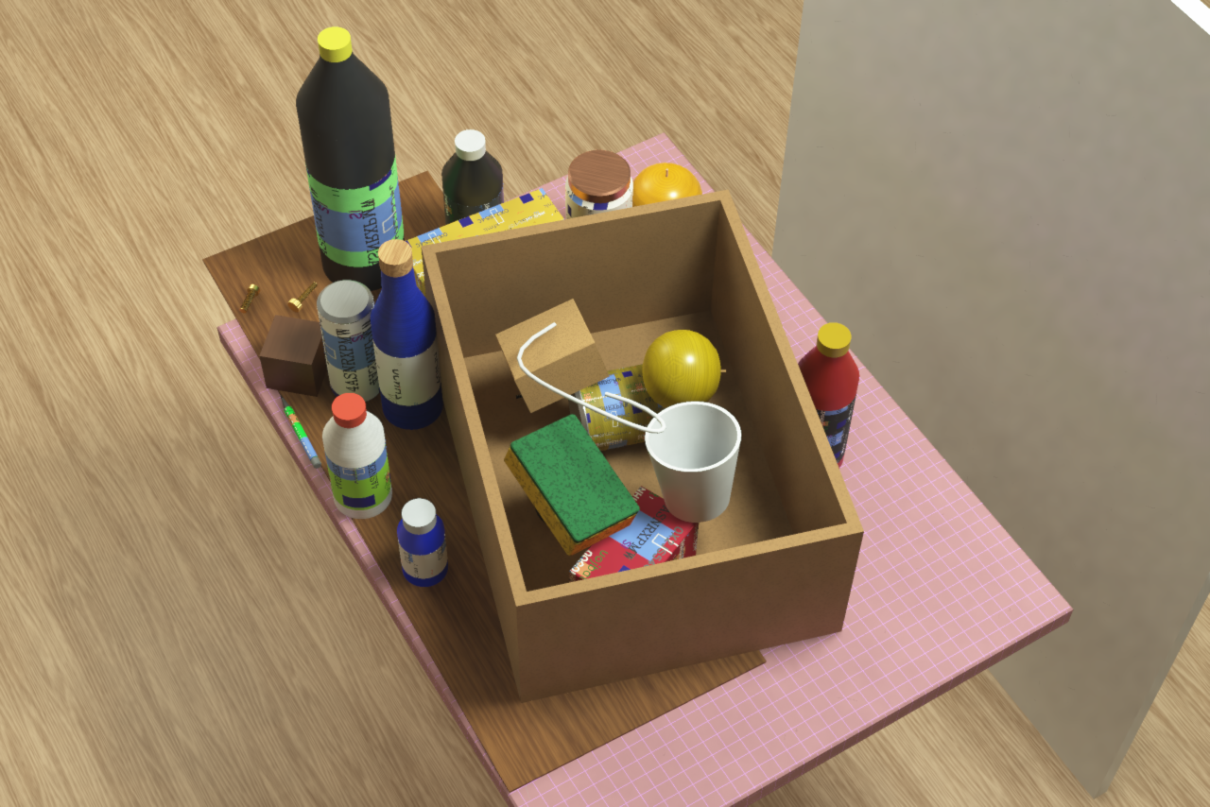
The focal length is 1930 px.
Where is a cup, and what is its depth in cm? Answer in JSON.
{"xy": [695, 447], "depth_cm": 174.8}
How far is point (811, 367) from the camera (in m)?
1.75
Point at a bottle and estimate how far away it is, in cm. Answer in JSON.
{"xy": [406, 343], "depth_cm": 177.5}
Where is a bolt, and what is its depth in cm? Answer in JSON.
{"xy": [250, 298], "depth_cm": 196.8}
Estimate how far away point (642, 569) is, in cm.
159.5
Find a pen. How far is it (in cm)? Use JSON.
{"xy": [301, 434], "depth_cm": 186.9}
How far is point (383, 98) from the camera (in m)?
1.82
